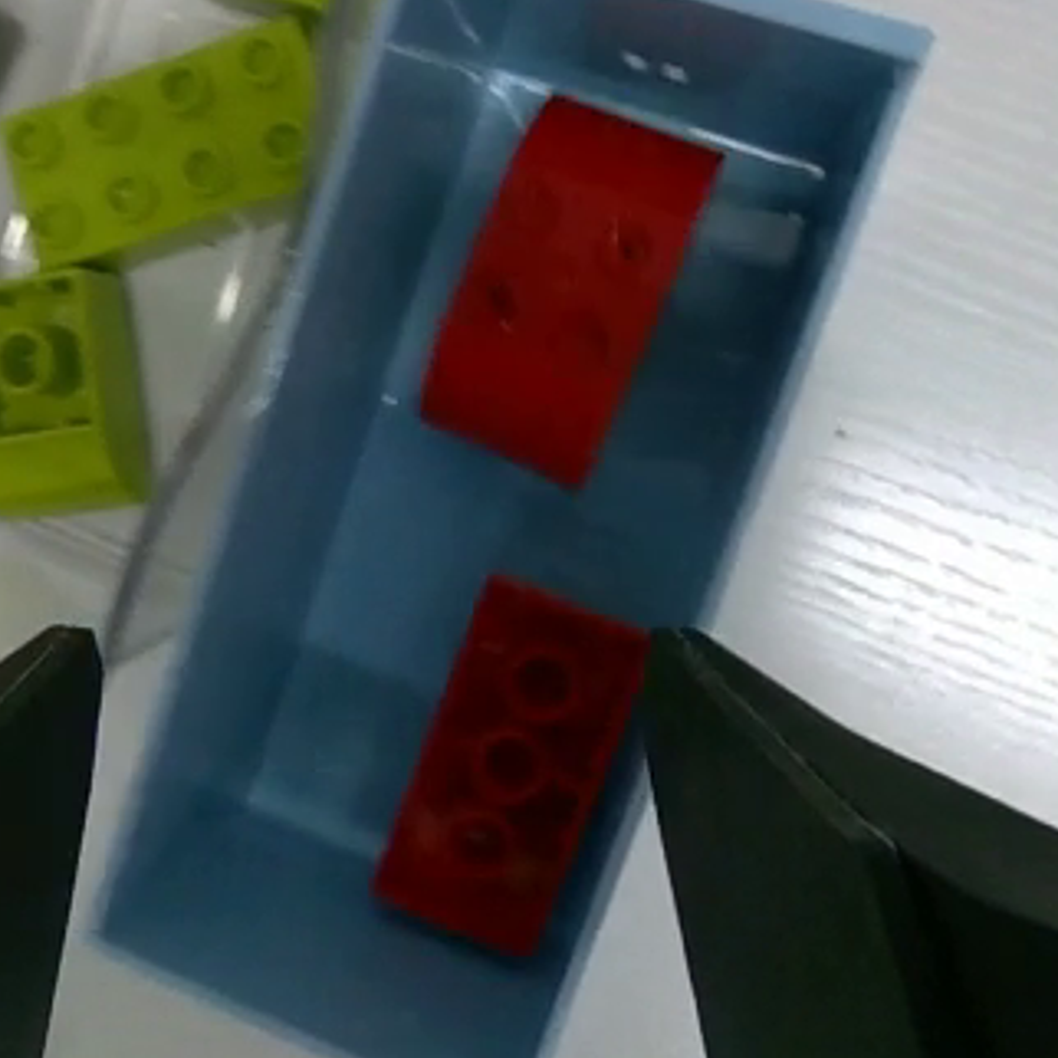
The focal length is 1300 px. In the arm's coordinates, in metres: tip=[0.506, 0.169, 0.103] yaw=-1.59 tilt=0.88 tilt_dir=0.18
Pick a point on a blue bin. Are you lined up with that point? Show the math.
Blue bin: at (372, 524)
Spot straight below the gripper: (480, 594)
Offset right in the picture ≈ -0.025 m
Offset up in the picture ≈ 0.012 m
Picture right, in the arm's axes = (cos(yaw), sin(yaw)) = (cos(-1.59), sin(-1.59)) = (-0.019, -1.000)
Picture up, in the arm's axes = (-sin(yaw), cos(yaw)) = (1.000, -0.019)
Move = offset right * picture right + offset up * picture up = -0.025 * (-0.019, -1.000) + 0.012 * (1.000, -0.019) = (0.012, 0.025) m
Target = tip + move = (0.506, 0.169) + (0.012, 0.025) = (0.518, 0.194) m
Length of the move = sqrt(0.012^2 + 0.025^2) = 0.028 m
Lined up (within 0.02 m)? 0.028 >= 0.02, so no
